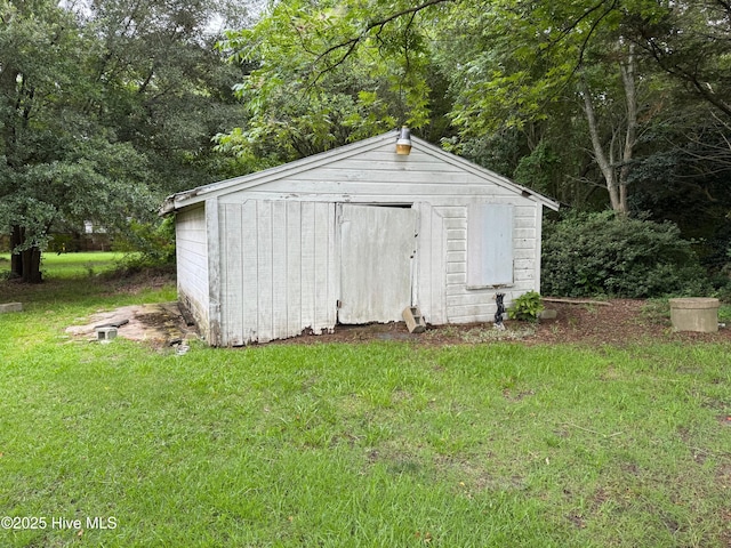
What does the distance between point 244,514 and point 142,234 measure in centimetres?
1044

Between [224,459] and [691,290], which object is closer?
[224,459]

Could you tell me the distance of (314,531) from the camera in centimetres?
221

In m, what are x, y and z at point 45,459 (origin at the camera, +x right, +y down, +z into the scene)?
(-1.95, 1.13, 2.84)

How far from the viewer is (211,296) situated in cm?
552

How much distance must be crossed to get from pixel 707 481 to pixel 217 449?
2.94m

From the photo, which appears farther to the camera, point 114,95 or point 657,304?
point 114,95

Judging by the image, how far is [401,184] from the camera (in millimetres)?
6395

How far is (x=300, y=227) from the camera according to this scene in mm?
5930

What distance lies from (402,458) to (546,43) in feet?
19.3

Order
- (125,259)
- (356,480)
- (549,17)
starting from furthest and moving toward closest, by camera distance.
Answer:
(125,259) > (549,17) > (356,480)

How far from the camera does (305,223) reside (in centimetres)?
595

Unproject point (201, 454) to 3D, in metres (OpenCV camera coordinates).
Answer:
(-1.03, 1.14, 2.92)

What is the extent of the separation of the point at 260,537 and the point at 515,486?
1.41m

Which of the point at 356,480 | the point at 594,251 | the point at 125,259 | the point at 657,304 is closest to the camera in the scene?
the point at 356,480

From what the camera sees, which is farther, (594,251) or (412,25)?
(594,251)

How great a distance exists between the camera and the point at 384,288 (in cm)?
643

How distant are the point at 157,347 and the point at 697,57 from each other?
889cm

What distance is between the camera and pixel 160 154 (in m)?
11.9

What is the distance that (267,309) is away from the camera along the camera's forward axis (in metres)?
5.85

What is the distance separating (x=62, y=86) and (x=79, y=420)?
8261 mm

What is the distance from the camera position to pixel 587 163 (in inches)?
575

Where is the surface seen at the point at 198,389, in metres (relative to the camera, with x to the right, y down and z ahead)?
(-1.46, 1.01, 4.05)
